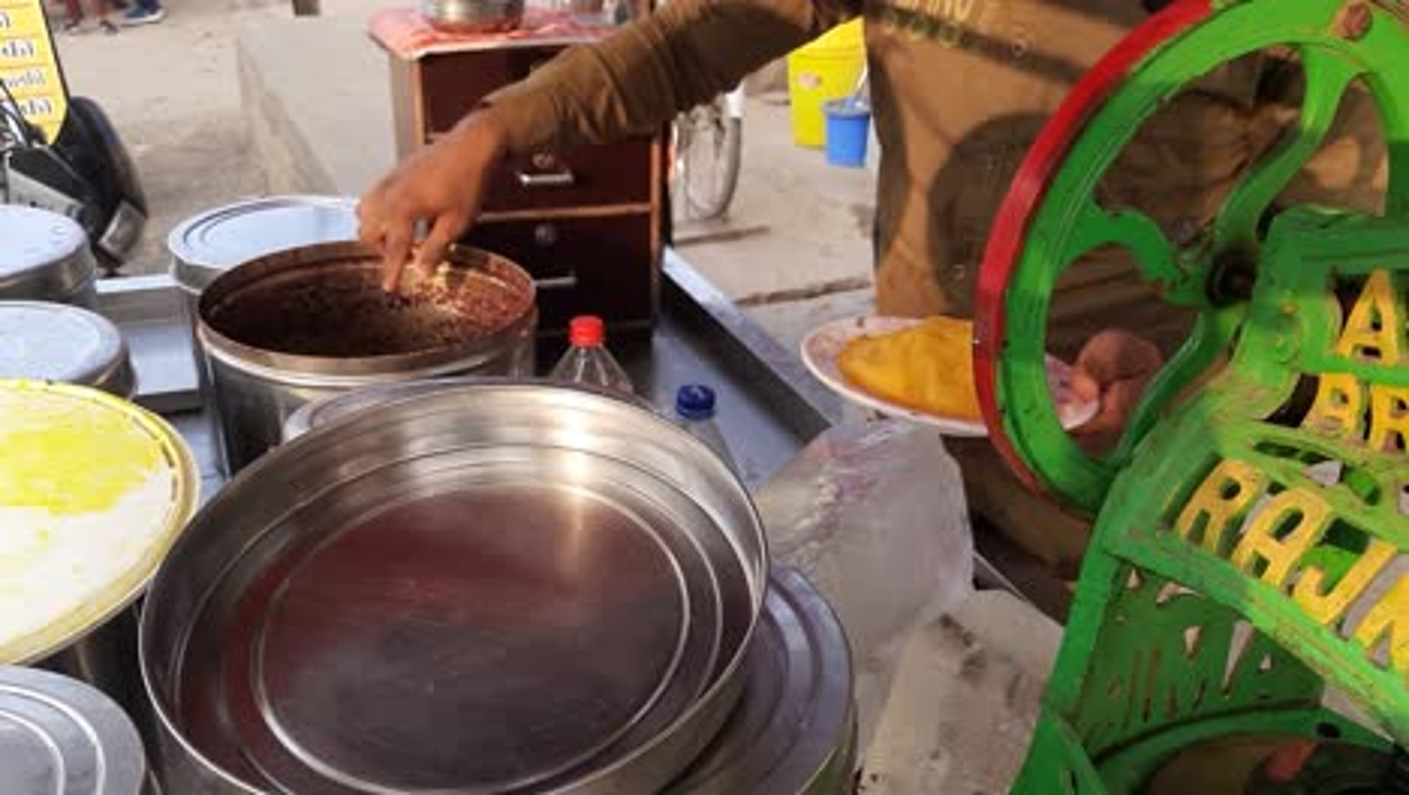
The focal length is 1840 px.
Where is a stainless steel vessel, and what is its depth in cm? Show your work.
Pixel: (350, 332)
Edges: (209, 356), (531, 299)
Size in the image = √((531 − 209)² + (356 − 299)²) = 327 px
Real size ≈ 23.7 cm
Depth = focal length × real size ÷ size in the image = 1840 × 23.7 ÷ 327 = 133.4 cm
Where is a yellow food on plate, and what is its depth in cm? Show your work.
Pixel: (916, 368)
Edges: (838, 356), (970, 374)
Size in the image = √((970 − 838)² + (374 − 356)²) = 133 px
Real size ≈ 9.7 cm
Depth = focal length × real size ÷ size in the image = 1840 × 9.7 ÷ 133 = 134.2 cm
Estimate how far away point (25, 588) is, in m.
1.065
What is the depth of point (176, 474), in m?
1.160
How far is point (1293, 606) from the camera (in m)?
0.988
